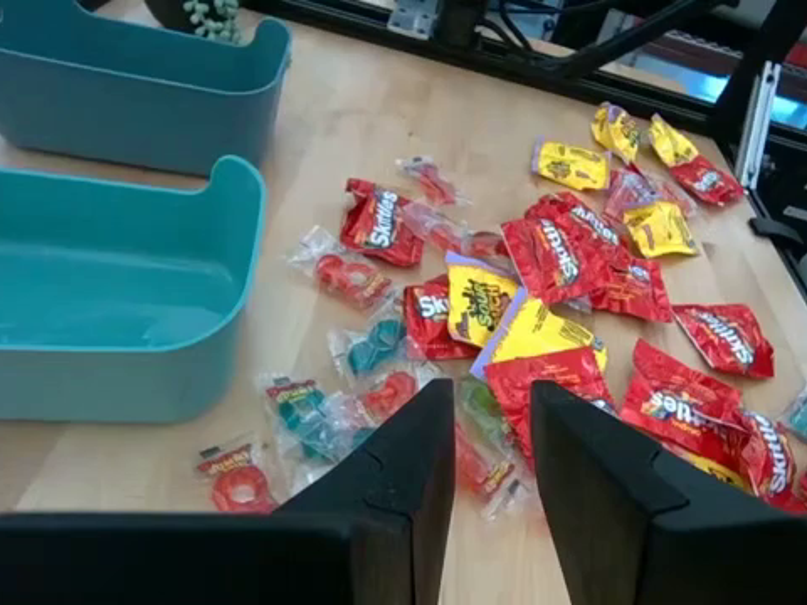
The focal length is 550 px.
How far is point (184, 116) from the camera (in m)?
0.361
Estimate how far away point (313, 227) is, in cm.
40.2
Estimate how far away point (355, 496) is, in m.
0.061
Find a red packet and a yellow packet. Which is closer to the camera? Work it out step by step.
Red packet: at (722, 326), depth ≈ 42.0 cm
Yellow packet: at (575, 167), depth ≈ 54.5 cm
Comparison: 42.0 < 54.5
Answer: red packet
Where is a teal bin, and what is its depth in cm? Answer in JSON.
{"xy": [83, 274], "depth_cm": 31.9}
